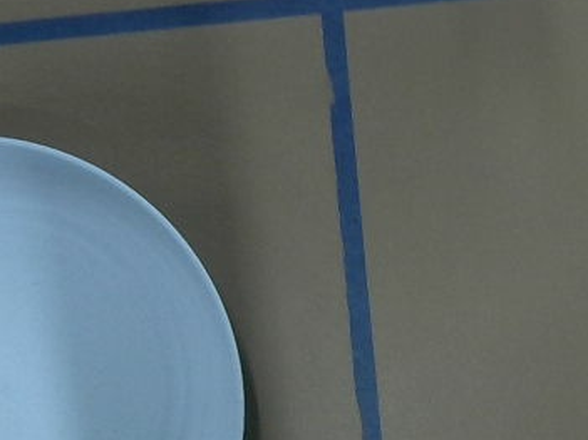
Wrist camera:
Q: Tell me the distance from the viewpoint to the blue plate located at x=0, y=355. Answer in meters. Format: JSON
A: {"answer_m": 0.370}
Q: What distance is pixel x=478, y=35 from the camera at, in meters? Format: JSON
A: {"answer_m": 0.340}
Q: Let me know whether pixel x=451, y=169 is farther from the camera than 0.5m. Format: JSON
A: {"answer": false}
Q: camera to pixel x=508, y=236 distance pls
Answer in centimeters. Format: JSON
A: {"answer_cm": 34.8}
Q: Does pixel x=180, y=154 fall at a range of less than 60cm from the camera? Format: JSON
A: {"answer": true}
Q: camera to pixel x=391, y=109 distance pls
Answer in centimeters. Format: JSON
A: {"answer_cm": 34.6}
